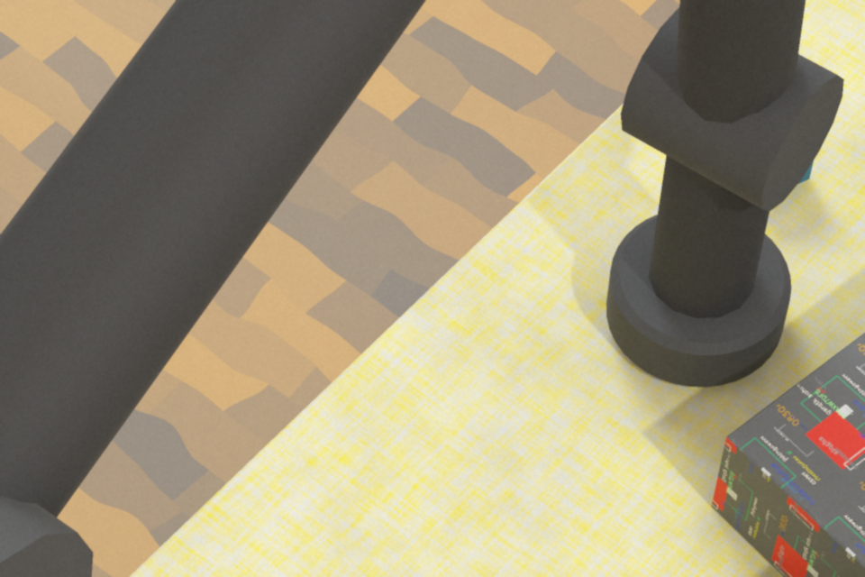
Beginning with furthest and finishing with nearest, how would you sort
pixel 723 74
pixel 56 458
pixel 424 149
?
pixel 424 149 → pixel 723 74 → pixel 56 458

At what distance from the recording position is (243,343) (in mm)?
2218

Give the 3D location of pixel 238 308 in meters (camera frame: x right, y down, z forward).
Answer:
(-0.191, 0.020, 2.241)

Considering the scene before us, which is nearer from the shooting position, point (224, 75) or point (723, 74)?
point (224, 75)

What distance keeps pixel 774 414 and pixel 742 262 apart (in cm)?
7.5

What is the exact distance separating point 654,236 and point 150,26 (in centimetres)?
148.8

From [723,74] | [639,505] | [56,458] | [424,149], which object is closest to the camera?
[56,458]

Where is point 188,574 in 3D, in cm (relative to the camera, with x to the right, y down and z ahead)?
(-10.9, 12.7, 101.7)

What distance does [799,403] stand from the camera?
0.998 meters

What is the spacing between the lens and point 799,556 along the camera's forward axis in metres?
0.995

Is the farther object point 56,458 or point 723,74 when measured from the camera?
point 723,74

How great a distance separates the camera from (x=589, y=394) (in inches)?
42.28

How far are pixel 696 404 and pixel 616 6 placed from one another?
4.757ft

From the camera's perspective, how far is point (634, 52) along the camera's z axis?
243.6 centimetres

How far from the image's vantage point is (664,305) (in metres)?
1.061

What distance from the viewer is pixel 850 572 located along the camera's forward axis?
965 mm

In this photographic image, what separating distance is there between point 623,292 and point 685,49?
177mm

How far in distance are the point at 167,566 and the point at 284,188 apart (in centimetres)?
49.4

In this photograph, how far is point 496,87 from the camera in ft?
7.897

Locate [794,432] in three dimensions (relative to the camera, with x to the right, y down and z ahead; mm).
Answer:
(157, 62, 990)

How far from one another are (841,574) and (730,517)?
7.1 centimetres

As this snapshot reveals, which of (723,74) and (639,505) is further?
(639,505)

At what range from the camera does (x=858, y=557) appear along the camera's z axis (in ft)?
3.132
